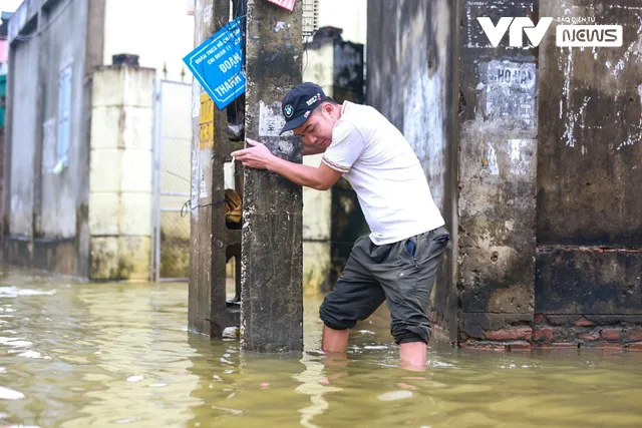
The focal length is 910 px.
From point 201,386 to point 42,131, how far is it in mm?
13229

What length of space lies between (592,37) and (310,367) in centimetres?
326

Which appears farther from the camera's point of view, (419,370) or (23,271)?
(23,271)

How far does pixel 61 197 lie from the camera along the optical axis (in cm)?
1499

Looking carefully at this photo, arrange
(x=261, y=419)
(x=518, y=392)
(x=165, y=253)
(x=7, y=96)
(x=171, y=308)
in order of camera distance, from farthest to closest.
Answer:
(x=7, y=96) → (x=165, y=253) → (x=171, y=308) → (x=518, y=392) → (x=261, y=419)

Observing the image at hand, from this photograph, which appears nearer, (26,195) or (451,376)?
(451,376)

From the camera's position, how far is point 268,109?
5.26 metres

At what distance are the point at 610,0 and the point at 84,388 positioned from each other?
4.56 m

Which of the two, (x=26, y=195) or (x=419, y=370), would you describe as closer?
(x=419, y=370)

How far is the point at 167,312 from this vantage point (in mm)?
8461

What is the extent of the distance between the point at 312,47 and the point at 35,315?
16.5 ft

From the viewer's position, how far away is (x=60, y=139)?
15086 millimetres

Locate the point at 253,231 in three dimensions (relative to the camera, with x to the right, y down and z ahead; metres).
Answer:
(-0.39, 0.10, 5.25)

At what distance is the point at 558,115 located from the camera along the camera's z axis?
644cm

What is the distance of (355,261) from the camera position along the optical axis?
5312mm

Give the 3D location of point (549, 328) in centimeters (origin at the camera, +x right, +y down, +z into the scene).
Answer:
(160, 80, 639)

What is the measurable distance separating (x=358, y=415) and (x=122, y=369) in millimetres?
1586

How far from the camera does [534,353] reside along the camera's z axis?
6.07 m

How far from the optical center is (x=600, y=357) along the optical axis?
5828 mm

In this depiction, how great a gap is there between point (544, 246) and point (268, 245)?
220 cm

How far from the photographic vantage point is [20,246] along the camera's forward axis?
17.8 meters

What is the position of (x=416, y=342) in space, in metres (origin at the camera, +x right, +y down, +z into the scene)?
(0.52, 0.69, 4.93)

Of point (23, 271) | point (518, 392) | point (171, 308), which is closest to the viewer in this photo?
point (518, 392)
